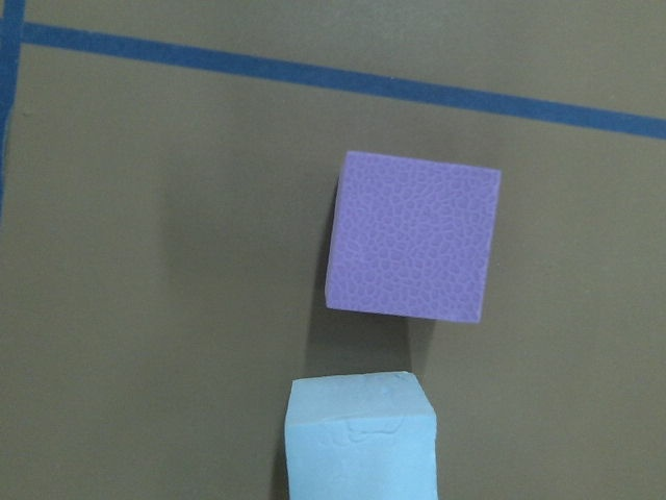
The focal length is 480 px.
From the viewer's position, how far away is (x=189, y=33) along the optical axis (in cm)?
23.5

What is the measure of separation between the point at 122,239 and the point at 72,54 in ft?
0.30

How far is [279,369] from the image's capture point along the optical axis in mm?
246

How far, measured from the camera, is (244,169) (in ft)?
0.79

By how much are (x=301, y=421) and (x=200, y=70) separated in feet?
0.56

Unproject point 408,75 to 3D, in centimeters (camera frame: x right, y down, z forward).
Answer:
(3.8, -8.7, 24.1)

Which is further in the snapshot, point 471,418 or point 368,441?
point 471,418

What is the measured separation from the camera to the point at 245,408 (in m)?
0.25

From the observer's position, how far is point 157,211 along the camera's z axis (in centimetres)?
24.0

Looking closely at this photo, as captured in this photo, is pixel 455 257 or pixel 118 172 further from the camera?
pixel 118 172

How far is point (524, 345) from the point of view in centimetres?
25.1

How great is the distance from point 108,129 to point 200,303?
0.10 metres

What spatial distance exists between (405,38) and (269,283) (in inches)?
5.55

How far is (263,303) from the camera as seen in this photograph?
0.801ft

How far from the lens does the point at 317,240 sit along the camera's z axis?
0.800 ft

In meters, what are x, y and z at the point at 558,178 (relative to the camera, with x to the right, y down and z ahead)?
(0.116, -0.036, 0.247)

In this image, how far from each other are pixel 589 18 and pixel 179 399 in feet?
0.94

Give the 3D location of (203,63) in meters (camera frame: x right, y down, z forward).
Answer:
(-0.064, -0.091, 0.237)

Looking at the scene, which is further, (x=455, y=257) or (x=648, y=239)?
(x=648, y=239)

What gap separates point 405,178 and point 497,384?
13.3 cm

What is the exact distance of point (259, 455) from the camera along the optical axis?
24.8 cm
